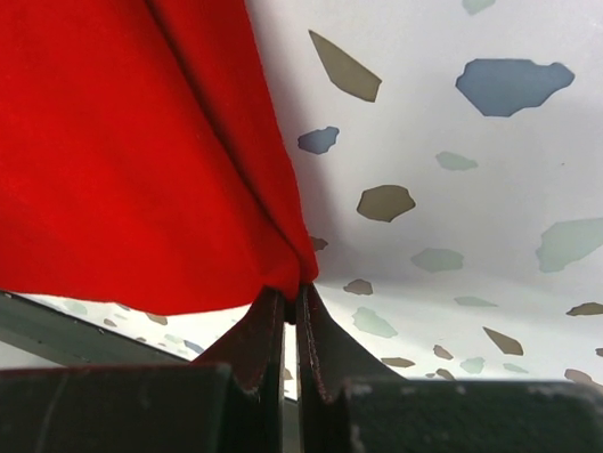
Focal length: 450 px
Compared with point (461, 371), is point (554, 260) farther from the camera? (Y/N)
N
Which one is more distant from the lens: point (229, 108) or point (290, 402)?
Point (290, 402) is deeper.
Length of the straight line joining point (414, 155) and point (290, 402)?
That's roughly 8.2 inches.
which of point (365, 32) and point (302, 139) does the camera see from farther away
point (302, 139)
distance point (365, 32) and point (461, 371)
approx 5.3 inches
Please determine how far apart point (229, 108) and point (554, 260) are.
I'd say 3.4 inches.
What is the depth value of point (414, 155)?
Roughly 4.0 inches from the viewpoint.
